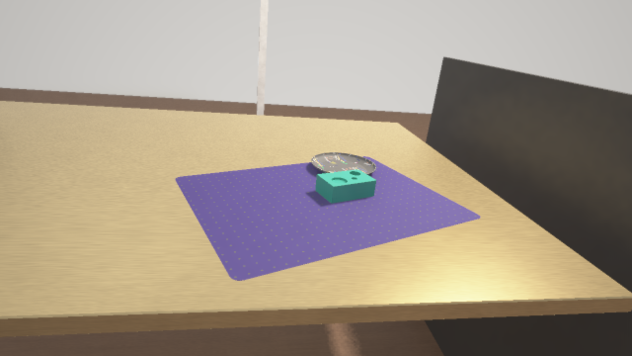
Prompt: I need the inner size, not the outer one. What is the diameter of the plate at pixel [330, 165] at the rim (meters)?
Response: 0.159

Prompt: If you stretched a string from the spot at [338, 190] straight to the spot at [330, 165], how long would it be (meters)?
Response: 0.205

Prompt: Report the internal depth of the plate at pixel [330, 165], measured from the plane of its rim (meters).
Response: 0.014

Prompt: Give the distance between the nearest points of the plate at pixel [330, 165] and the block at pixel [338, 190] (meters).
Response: 0.010

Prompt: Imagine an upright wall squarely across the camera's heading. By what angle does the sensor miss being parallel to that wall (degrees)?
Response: 22

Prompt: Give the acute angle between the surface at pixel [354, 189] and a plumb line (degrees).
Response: 1

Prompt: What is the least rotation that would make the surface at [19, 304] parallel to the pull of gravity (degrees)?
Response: 90

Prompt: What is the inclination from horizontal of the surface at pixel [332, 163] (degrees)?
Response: 2

